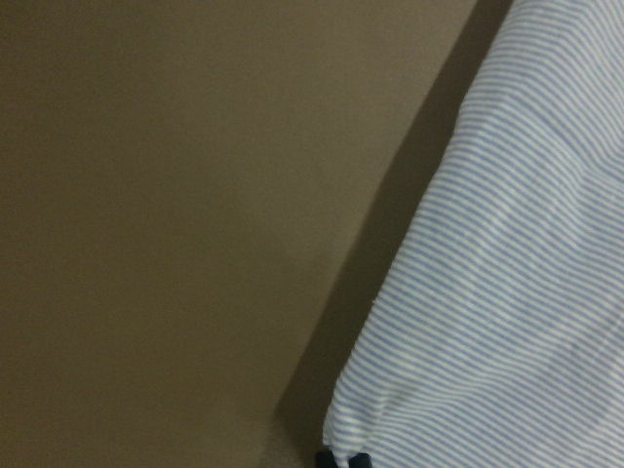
Euclidean distance the surface at (531, 186) to the surface at (113, 56)	144mm
the surface at (531, 186) z-depth	160mm
depth at the surface at (170, 266)	143mm
